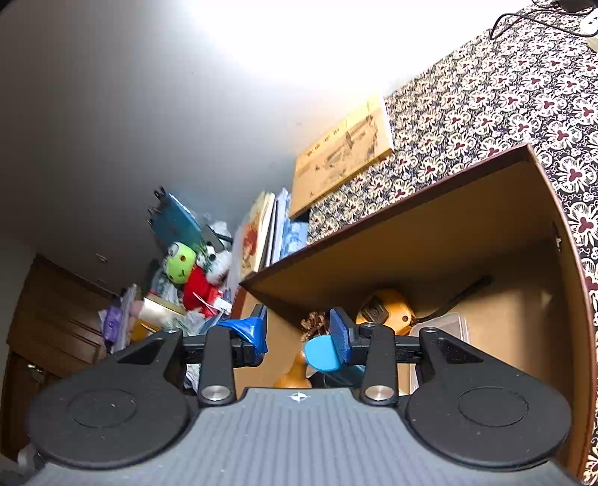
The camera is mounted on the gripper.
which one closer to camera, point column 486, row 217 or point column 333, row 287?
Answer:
point column 486, row 217
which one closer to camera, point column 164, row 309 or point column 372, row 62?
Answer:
point column 372, row 62
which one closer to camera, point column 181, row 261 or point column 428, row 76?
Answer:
point column 428, row 76
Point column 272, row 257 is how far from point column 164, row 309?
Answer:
17 inches
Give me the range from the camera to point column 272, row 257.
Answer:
23 inches
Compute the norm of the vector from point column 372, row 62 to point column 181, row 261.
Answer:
28 inches
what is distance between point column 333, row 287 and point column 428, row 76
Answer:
16 inches
